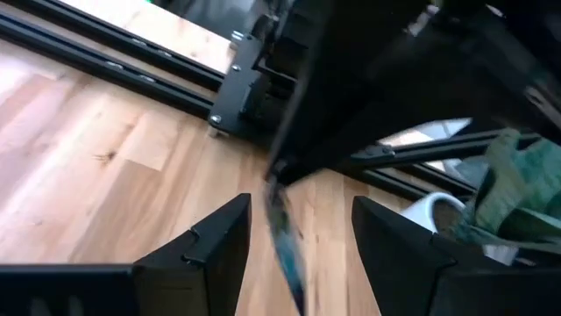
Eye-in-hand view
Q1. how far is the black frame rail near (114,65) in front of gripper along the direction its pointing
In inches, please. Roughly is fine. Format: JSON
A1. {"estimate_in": 9}

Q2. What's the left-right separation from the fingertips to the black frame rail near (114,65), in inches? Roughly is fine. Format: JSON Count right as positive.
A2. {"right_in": -8}

